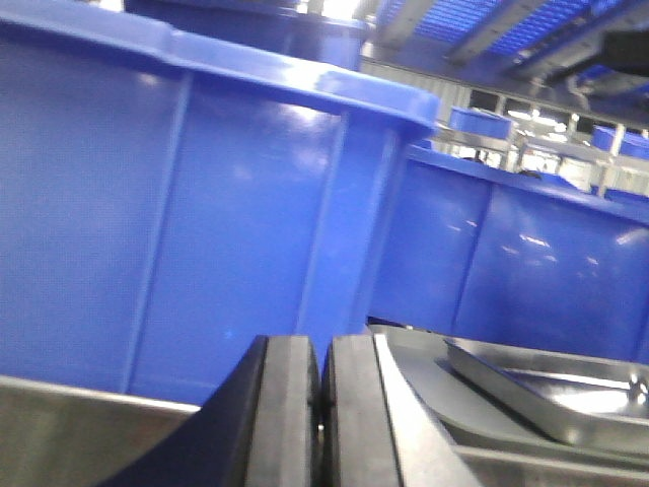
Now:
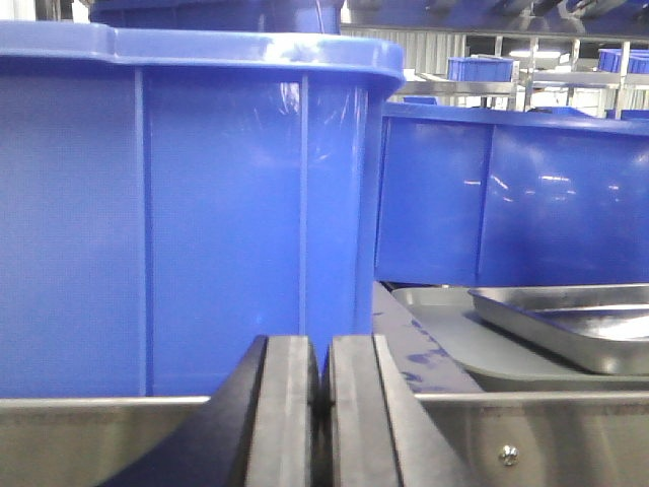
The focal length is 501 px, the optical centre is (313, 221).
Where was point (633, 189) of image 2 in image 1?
[610, 266]
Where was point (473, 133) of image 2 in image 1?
[472, 186]
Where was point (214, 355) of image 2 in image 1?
[202, 363]
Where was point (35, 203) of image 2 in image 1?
[56, 181]
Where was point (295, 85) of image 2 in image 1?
[334, 118]
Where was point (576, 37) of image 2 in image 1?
[577, 111]
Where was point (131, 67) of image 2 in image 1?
[183, 69]
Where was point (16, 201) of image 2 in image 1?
[37, 175]
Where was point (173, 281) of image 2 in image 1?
[177, 283]
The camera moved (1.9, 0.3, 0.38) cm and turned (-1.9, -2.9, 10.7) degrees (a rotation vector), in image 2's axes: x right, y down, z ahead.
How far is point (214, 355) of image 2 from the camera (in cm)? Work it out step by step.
In image 1: (202, 363)
Lens distortion: small
Without the rotation = (202, 363) rotated by (1.9, 2.9, -10.7) degrees = (255, 360)
Parallax in x = 255 - 214 = 41 px
Pixels from centre = 255 - 313 = -58 px
Depth = (focal length · move right - pixels from centre · move ahead) / parallax = (501 · 1.9 - (-58) · 0.38) / 41 = (951.9 - (-22.04)) / 41 = 973.94 / 41 = 23.8 cm
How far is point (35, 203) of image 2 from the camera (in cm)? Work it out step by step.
In image 1: (56, 181)
Lens distortion: small
Without the rotation = (56, 181) rotated by (1.9, 2.9, -10.7) degrees = (82, 211)
Parallax in x = 82 - 35 = 47 px
Pixels from centre = 82 - 313 = -231 px
Depth = (focal length · move right - pixels from centre · move ahead) / parallax = (501 · 1.9 - (-231) · 0.38) / 47 = (951.9 - (-87.78)) / 47 = 1039.68 / 47 = 22.1 cm
